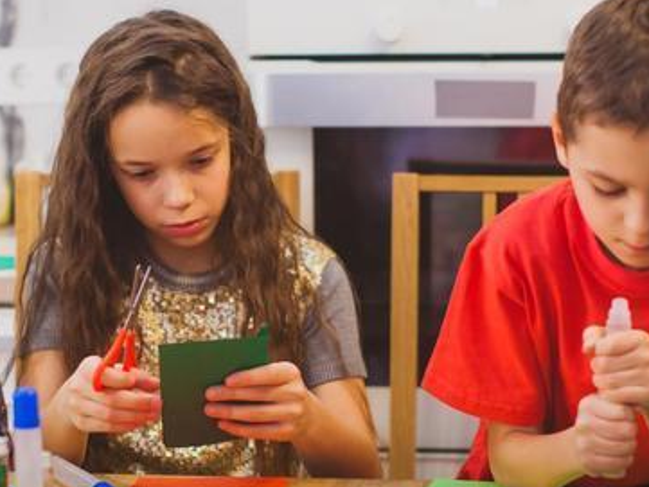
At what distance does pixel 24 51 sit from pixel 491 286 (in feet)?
5.48

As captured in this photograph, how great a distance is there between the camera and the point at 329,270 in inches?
77.1

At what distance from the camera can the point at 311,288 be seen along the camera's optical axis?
1932mm

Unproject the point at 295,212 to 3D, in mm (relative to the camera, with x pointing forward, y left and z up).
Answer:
(2394, 42, 44)

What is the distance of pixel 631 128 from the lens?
1547 millimetres

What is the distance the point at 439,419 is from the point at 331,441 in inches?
34.3

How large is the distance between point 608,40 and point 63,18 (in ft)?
5.80

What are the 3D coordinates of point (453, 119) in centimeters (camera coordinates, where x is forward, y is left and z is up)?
(253, -19, 19)

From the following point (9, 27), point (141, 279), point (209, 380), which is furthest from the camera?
point (9, 27)

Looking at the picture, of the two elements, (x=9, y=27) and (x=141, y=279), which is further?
(x=9, y=27)

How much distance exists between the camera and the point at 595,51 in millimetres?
1603

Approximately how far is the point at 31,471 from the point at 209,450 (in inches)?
26.1

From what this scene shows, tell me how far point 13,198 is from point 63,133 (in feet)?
4.06

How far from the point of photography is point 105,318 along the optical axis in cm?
186

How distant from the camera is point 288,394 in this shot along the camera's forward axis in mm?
1547

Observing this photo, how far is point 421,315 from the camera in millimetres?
2562

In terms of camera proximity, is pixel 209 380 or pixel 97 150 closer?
pixel 209 380

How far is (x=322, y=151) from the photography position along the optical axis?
2569 mm

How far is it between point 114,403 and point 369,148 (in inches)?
43.0

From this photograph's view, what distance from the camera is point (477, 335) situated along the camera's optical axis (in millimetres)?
1714

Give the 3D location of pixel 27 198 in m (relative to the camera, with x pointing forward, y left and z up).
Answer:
(2.22, 0.40, 0.06)

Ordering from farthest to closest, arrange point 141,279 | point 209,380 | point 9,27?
1. point 9,27
2. point 141,279
3. point 209,380
